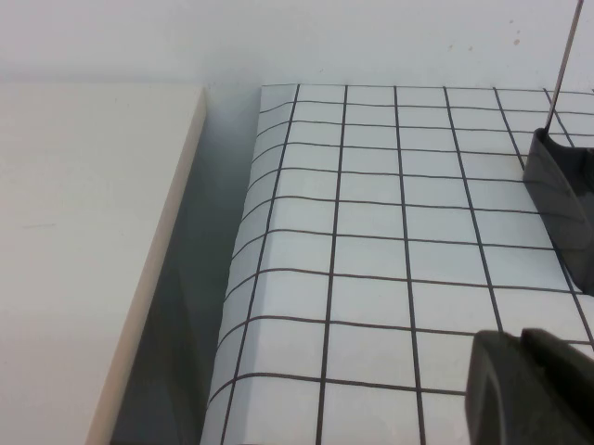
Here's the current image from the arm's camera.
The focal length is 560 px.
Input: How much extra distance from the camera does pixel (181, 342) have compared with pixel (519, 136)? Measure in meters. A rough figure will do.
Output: 0.25 m
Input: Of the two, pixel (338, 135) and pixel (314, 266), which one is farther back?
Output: pixel (338, 135)
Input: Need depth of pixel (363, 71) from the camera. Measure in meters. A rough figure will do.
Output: 0.53 m
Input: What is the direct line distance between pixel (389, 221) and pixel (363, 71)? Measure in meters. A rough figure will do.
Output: 0.21 m
